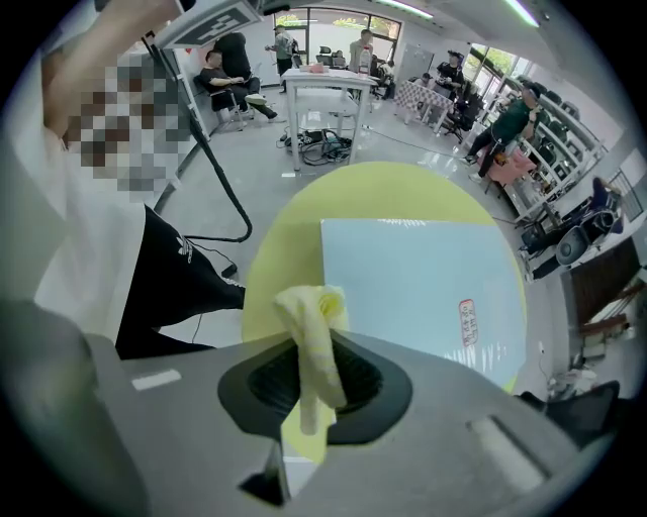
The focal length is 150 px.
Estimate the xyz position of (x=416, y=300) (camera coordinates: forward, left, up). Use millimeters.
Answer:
(141, -102, -48)

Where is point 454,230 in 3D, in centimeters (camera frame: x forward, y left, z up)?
(16.8, -18.5, 3.2)

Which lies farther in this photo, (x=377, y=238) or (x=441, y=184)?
(x=441, y=184)

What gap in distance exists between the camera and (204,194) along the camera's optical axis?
47.19 inches

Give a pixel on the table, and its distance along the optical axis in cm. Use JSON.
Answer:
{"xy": [294, 227], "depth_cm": 21.8}

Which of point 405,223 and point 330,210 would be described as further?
point 330,210

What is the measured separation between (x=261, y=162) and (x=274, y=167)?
0.189 metres

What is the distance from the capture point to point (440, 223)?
0.169m

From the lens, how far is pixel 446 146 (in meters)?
1.941

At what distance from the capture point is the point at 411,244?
15.8 centimetres

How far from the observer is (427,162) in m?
1.586

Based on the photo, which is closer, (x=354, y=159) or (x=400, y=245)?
(x=400, y=245)

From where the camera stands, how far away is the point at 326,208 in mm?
234

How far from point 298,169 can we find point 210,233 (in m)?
0.942

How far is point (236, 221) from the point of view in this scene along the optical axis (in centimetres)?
108.7

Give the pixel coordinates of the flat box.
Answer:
(426, 287)

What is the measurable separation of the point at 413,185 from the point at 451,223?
14.5cm

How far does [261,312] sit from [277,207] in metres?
1.100

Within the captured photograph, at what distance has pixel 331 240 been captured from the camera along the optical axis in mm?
154

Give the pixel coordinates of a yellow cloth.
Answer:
(311, 339)
